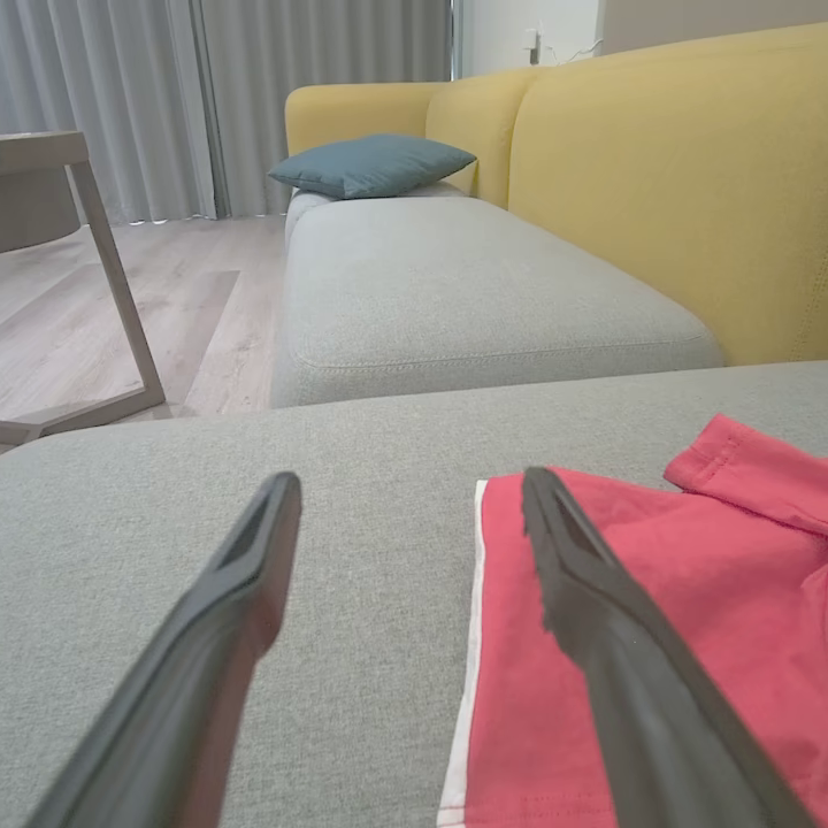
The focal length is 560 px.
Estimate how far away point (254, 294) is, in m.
2.052
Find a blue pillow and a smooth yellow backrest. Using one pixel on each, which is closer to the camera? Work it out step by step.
Blue pillow: at (375, 165), depth ≈ 162.1 cm
Smooth yellow backrest: at (804, 170), depth ≈ 60.9 cm
Comparison: 60.9 < 162.1
Answer: smooth yellow backrest
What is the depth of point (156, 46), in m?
3.034
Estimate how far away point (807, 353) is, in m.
0.665
